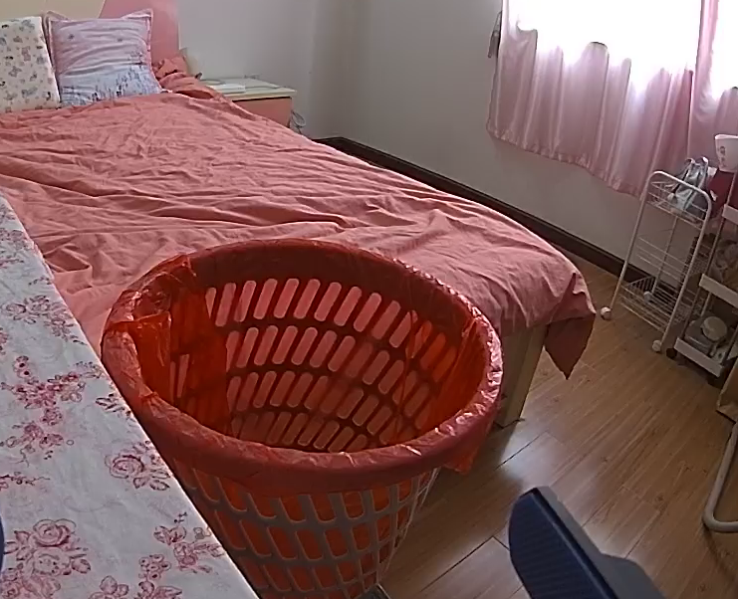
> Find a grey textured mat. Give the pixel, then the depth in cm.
I don't see a grey textured mat.
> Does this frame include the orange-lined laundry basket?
Yes.
